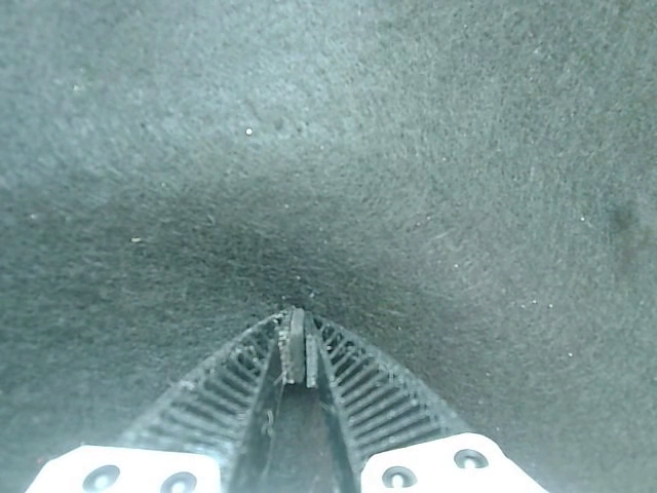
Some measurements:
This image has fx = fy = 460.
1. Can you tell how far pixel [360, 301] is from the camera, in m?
The distance between the lens and pixel [360, 301] is 0.144m.
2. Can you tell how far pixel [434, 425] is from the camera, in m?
The distance between the lens and pixel [434, 425] is 0.095m.
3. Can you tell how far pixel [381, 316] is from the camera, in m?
The distance between the lens and pixel [381, 316] is 0.145m.
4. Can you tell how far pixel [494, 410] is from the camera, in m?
The distance between the lens and pixel [494, 410] is 0.150m.
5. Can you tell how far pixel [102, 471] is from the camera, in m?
The distance between the lens and pixel [102, 471] is 0.079m.
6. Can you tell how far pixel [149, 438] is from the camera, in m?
The distance between the lens and pixel [149, 438] is 0.090m.
